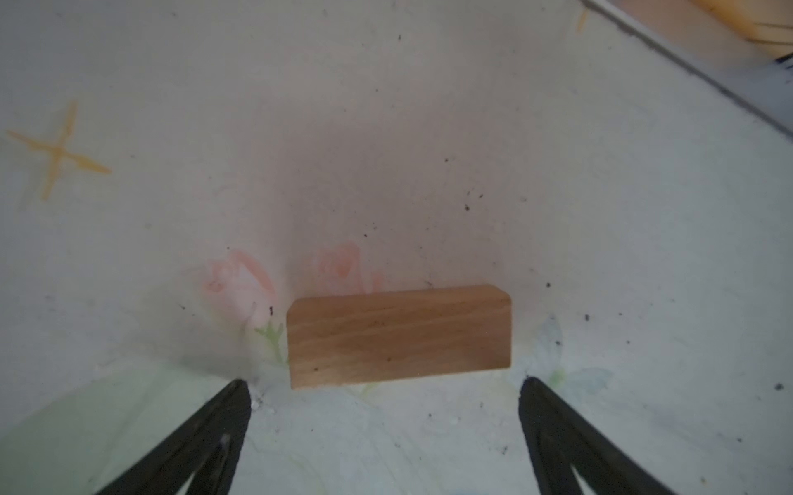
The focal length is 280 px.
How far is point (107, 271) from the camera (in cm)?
9.4
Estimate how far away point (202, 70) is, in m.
0.093
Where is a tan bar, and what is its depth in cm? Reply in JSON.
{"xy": [399, 336], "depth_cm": 9.2}
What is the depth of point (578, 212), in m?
0.111
